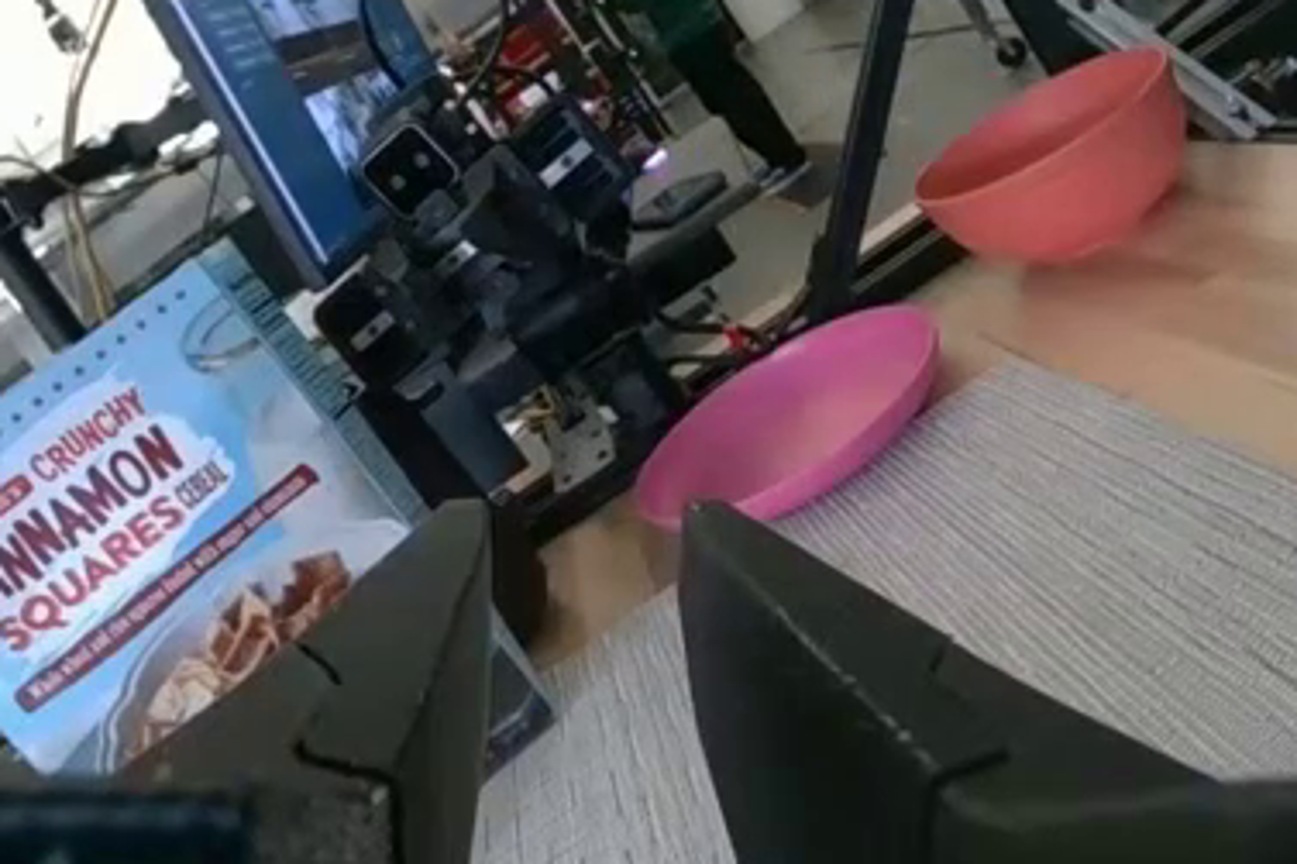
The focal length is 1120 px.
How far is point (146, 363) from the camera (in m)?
0.503
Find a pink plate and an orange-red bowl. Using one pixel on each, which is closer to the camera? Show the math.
Pink plate: pixel (799, 421), depth ≈ 66.0 cm
Orange-red bowl: pixel (1044, 187), depth ≈ 58.0 cm
Depths: 58.0 < 66.0
Closer to the camera: orange-red bowl
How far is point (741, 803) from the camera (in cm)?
8.7
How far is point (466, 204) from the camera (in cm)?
59.1
